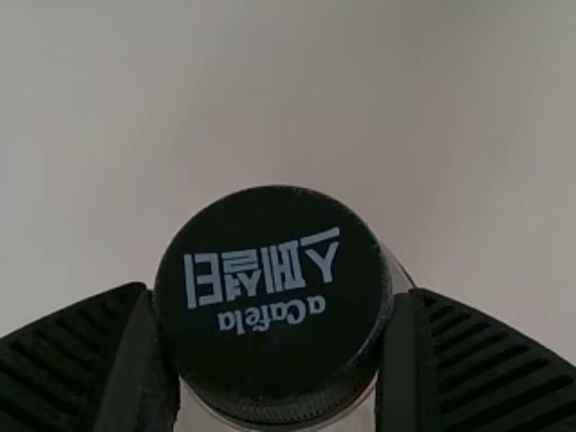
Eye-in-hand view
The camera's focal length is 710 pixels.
The spot at pixel <528, 393> from the spot at pixel <111, 201>, distance? Report lengths in cm. Format: JSON
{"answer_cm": 31.3}
Ranking the spot at pixel <371, 266> and the spot at pixel <111, 201> by distance from the camera, which comes out farther? Format: JSON
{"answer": "spot at pixel <111, 201>"}
What's the depth to the spot at pixel <159, 194>? Report lengths in cm. Format: JSON
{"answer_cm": 37.6}
